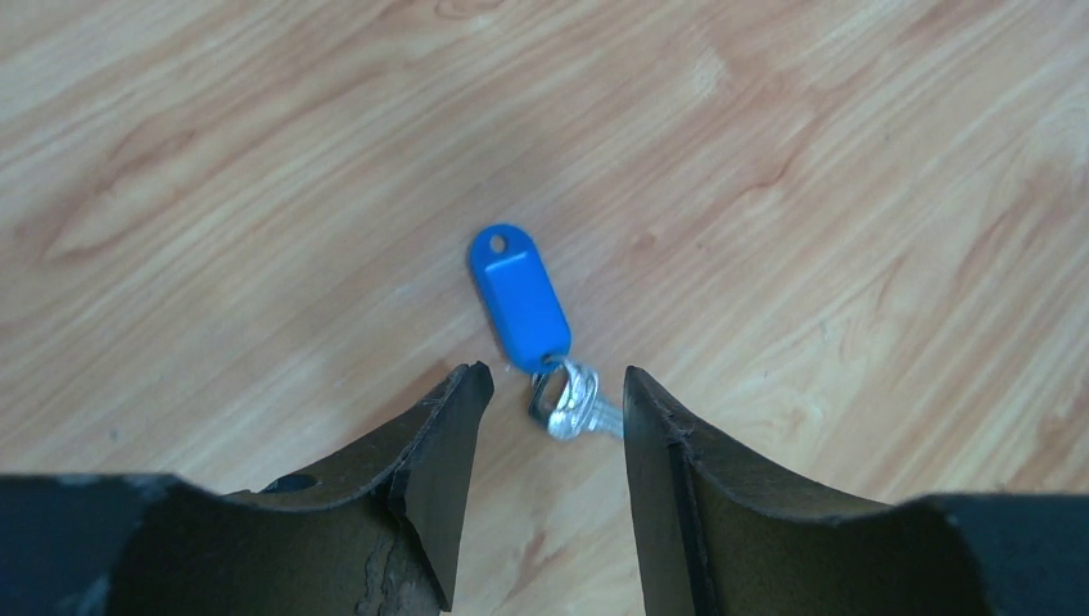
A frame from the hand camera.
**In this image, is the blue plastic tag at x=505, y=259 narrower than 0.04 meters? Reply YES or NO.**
YES

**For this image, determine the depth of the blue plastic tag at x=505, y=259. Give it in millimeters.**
It's roughly 172 millimeters from the lens.

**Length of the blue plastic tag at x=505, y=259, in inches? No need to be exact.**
Probably 2 inches.

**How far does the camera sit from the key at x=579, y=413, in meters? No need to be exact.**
Roughly 0.18 meters from the viewpoint.

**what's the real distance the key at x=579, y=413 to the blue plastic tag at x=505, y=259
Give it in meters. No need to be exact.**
Best guess: 0.05 meters.

